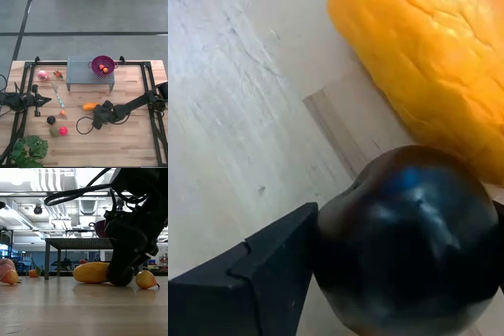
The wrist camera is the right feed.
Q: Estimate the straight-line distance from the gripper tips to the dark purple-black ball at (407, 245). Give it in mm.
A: The separation between the fingertips and the dark purple-black ball at (407, 245) measures 33mm.
